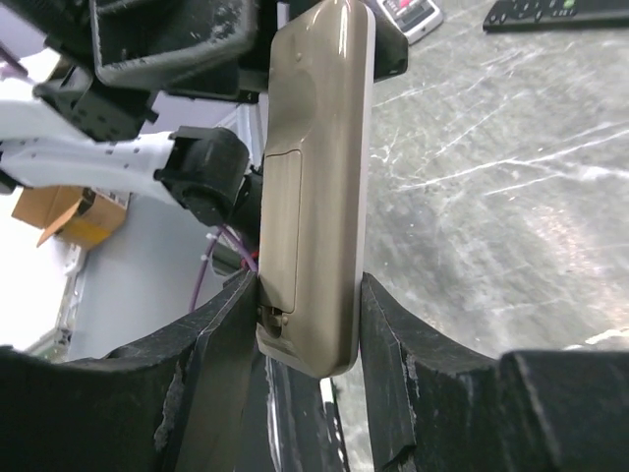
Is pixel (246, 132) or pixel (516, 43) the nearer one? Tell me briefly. The nearer to the camera, of pixel (246, 132) and pixel (516, 43), is pixel (516, 43).
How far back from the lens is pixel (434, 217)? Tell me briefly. In this image, the depth of pixel (434, 217) is roughly 35.8 cm.
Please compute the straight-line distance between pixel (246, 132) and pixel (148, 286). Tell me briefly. From pixel (246, 132) to pixel (148, 286) it is 29.0 cm.
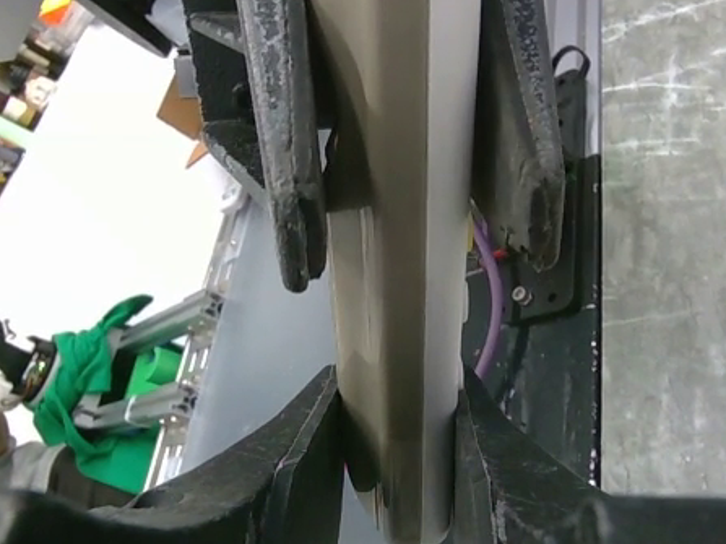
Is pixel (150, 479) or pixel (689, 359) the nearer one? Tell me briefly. The nearer to the camera, of pixel (150, 479) and pixel (689, 359), is pixel (689, 359).
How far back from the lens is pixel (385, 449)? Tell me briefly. In this image, the depth of pixel (385, 449) is roughly 11.5 cm.
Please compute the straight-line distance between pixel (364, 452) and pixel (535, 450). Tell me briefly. From pixel (364, 452) to pixel (535, 450) it is 4.1 cm.
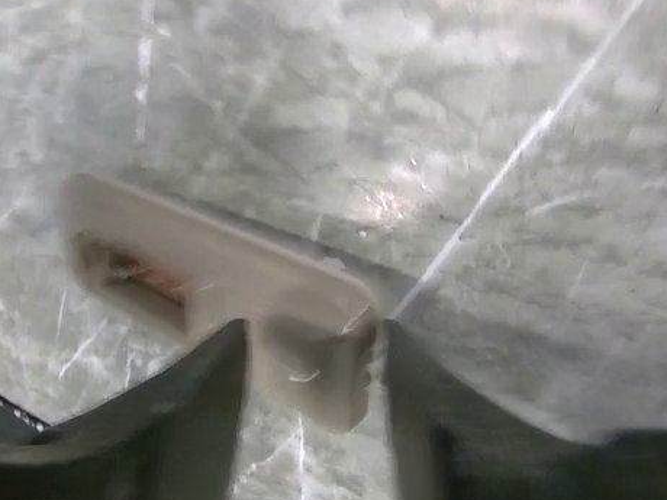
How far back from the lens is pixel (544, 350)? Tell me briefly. In this image, the depth of pixel (544, 350) is roughly 16.4 cm.
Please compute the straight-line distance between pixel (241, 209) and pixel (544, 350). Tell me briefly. From pixel (241, 209) to pixel (544, 350) it is 10.7 cm.
